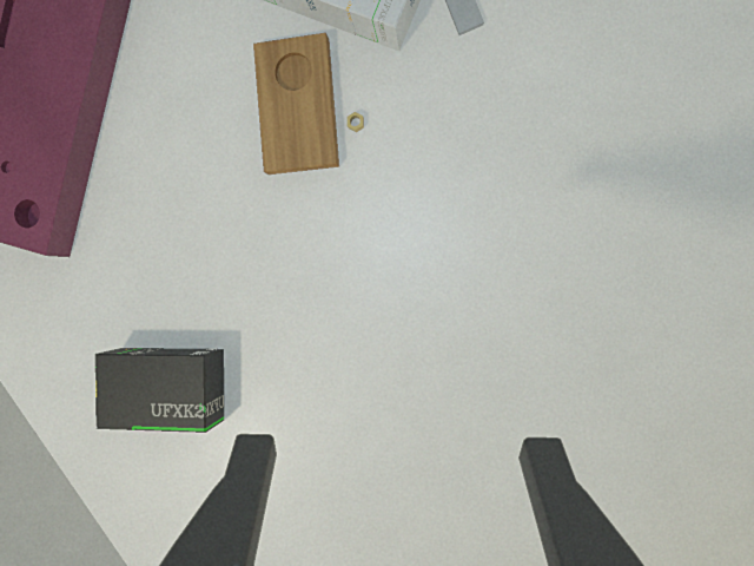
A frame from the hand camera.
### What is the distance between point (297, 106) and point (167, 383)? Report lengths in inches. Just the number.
7.0

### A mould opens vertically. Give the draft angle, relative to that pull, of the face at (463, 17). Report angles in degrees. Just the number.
90

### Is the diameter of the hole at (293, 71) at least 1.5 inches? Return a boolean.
False

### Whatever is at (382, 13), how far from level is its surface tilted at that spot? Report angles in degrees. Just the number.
1

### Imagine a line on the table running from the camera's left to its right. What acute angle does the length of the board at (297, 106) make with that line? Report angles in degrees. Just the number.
85

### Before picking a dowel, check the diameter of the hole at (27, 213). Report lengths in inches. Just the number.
0.7

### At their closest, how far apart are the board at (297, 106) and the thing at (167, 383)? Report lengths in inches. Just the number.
4.4

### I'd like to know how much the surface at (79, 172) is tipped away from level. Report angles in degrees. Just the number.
90

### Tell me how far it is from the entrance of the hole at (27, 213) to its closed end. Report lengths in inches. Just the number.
0.4

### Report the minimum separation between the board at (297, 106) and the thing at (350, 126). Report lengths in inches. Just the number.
0.3

